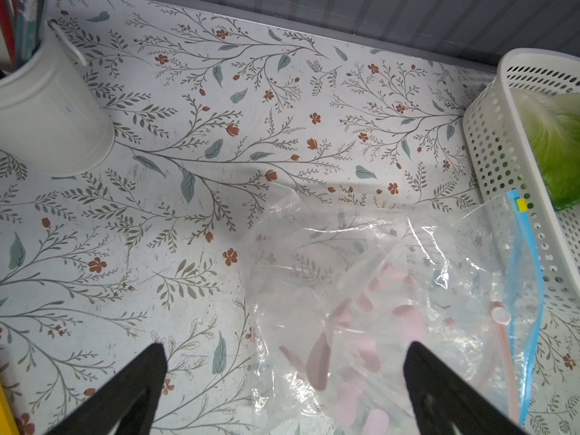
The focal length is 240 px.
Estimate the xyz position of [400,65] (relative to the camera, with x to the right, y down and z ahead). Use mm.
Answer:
(183, -238, 411)

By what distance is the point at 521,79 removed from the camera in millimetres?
388

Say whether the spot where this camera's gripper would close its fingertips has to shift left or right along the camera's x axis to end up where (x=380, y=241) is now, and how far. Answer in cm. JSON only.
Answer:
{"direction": "right", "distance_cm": 11.8}

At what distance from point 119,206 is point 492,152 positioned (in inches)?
18.73

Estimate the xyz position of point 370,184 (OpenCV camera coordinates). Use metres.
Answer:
(0.109, -0.042, 0.334)

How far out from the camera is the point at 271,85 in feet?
1.11

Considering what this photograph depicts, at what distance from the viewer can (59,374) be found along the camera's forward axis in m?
0.21

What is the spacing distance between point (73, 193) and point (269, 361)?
0.26 metres

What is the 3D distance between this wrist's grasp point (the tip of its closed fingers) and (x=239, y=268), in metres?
0.18

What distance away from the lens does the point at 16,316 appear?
0.21m

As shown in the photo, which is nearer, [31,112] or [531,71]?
[31,112]

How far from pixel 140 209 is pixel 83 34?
226 mm

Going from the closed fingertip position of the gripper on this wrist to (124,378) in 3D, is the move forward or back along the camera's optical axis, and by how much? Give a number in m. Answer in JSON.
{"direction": "back", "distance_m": 0.022}

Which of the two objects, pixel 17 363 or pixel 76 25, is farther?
pixel 76 25

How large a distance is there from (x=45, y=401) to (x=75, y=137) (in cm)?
21.4

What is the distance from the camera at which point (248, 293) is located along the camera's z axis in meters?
0.26

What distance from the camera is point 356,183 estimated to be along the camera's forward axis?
0.33 metres

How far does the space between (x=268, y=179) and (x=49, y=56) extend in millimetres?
207

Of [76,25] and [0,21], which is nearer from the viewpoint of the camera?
[0,21]

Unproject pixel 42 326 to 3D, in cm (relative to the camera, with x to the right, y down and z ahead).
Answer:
(-22.1, 9.1, 21.2)

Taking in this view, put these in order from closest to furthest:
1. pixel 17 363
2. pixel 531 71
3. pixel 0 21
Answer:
pixel 0 21 → pixel 17 363 → pixel 531 71

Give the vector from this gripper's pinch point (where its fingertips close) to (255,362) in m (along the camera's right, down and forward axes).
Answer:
(-0.032, 0.086, 0.149)

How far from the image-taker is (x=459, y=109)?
1.363 feet

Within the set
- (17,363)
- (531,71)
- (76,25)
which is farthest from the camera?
(531,71)

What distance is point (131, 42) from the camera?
0.30 m

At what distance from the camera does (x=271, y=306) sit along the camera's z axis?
263mm

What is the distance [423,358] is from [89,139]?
0.30 metres
